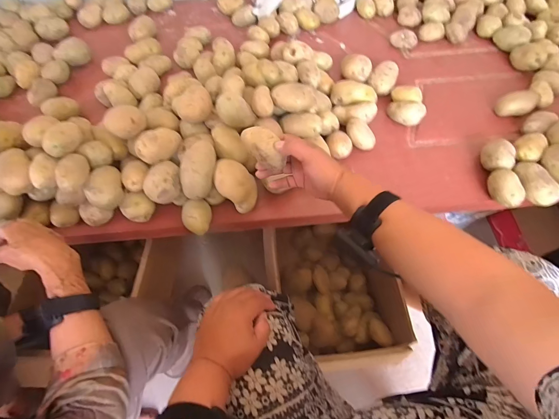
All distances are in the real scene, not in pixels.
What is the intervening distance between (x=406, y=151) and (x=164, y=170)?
0.493 metres

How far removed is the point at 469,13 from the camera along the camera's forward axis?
0.813 metres

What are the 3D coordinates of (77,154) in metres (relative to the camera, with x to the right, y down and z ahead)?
(-0.336, -0.091, 0.514)

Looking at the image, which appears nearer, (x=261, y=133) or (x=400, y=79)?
(x=261, y=133)

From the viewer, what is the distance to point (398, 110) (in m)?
0.672

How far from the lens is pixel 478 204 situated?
58.6 centimetres

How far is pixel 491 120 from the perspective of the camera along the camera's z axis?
2.272 feet

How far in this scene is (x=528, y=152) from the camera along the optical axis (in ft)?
2.001

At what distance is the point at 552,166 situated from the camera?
0.584m

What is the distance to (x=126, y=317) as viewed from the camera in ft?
1.474

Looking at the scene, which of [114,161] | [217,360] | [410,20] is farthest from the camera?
[410,20]

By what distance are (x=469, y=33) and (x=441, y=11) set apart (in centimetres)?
9.5

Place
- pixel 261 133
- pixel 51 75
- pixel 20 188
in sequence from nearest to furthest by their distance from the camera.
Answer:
pixel 261 133 < pixel 20 188 < pixel 51 75

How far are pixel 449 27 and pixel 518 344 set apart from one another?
2.699 ft

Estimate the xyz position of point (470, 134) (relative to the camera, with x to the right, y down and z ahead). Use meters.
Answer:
(0.423, -0.167, 0.684)

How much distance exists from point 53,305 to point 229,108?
15.36 inches

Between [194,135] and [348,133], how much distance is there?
12.09 inches

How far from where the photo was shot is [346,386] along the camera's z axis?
835mm

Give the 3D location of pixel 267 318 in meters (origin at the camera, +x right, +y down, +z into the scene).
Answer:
(-0.018, 0.159, 0.449)

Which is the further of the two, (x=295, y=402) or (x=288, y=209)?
(x=288, y=209)

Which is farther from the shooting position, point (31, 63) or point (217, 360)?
point (31, 63)

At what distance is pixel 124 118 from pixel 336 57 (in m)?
0.562

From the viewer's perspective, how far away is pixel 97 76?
82.3 cm
